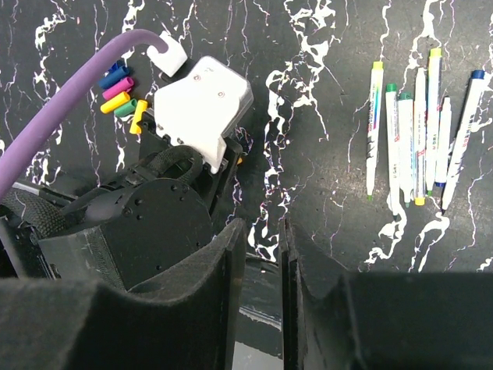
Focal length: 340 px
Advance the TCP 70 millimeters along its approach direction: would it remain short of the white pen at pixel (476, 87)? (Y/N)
Y
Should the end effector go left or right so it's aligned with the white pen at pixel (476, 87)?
Easy: right.
